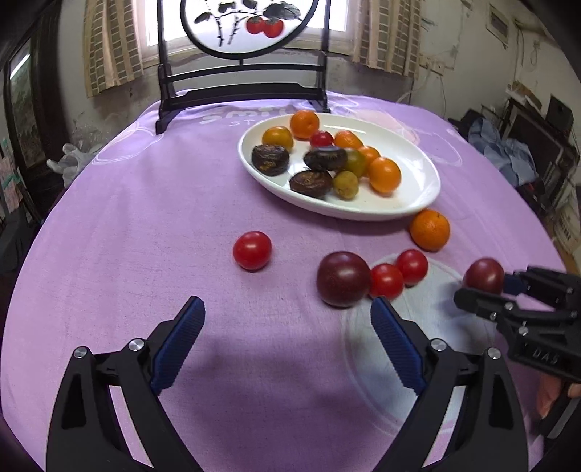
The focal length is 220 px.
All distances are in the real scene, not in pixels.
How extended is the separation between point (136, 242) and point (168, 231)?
0.036 meters

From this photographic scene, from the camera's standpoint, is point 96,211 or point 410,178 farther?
point 410,178

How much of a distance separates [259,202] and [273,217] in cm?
2.6

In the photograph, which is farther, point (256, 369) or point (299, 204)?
point (299, 204)

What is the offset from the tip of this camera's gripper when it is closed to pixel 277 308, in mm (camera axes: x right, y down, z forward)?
(-7, 15, 23)

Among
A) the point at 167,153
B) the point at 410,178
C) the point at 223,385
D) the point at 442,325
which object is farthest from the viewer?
the point at 167,153

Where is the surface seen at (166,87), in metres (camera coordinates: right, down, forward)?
(-0.262, -0.329, 0.350)

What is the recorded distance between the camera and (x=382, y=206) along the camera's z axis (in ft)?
0.720

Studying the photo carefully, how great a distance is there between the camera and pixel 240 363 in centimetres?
12.6

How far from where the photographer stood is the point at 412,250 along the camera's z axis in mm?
162

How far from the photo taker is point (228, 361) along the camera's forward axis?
0.126 metres

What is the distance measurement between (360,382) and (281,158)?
0.734 ft

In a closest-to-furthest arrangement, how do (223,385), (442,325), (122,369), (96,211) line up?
1. (122,369)
2. (223,385)
3. (442,325)
4. (96,211)

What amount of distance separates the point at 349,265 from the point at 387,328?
0.058 meters

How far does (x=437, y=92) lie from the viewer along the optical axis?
85.3cm

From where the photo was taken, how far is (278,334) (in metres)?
0.141

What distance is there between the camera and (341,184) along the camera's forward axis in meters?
0.208

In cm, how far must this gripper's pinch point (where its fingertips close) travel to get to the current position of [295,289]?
3.4

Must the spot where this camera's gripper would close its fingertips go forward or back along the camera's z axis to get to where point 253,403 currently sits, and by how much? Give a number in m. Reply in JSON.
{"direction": "back", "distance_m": 0.022}

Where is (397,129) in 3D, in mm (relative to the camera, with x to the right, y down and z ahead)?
(232, -230, 387)

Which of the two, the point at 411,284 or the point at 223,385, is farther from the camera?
the point at 411,284

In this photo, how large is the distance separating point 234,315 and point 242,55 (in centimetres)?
46.5

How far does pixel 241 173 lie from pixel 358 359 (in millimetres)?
226

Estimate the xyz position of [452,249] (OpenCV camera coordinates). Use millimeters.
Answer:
(181, 11, 196)

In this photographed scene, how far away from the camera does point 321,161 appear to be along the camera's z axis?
0.643 feet

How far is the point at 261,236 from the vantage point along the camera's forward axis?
16.8cm

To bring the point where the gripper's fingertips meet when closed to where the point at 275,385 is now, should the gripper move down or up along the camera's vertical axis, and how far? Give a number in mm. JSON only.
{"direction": "down", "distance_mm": 56}
